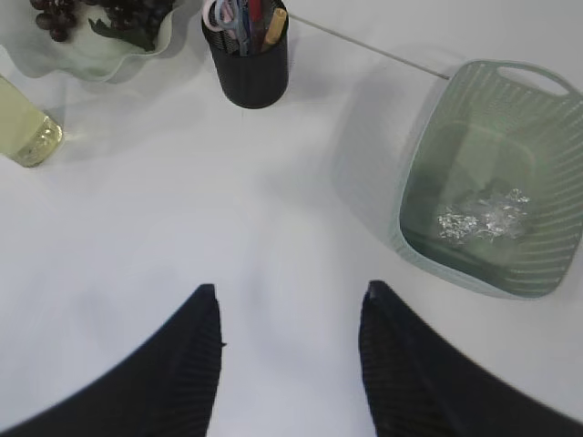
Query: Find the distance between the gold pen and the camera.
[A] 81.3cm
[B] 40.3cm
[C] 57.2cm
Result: B
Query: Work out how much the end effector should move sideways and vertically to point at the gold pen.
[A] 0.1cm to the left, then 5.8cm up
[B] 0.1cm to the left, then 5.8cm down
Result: A
